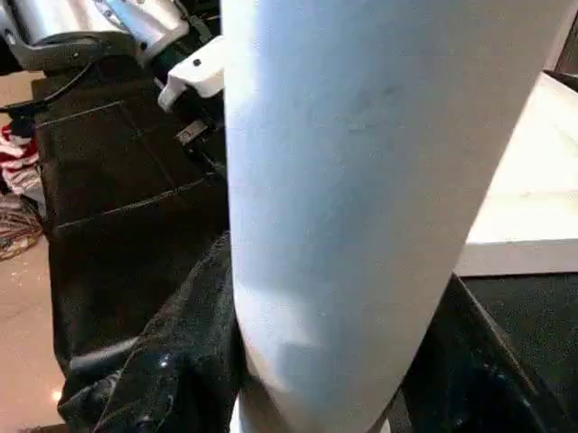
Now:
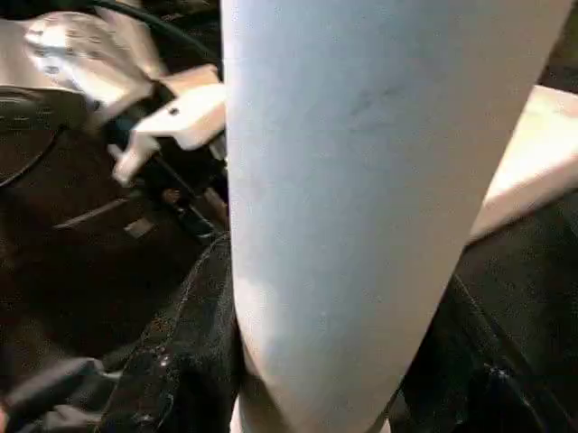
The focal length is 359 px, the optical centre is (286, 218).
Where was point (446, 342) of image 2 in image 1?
on the gripper
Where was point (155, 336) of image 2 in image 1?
on the gripper
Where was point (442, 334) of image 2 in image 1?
on the gripper
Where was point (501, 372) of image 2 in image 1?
on the gripper
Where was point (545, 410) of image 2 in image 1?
on the gripper
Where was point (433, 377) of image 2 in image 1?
on the gripper
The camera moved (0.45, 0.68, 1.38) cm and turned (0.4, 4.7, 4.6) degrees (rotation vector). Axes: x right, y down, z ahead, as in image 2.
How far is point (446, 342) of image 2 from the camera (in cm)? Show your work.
In image 1: it moves with the camera, so can't triangulate
Depth: about 6.6 cm
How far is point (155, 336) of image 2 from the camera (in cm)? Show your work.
In image 1: it moves with the camera, so can't triangulate
Depth: about 6.2 cm
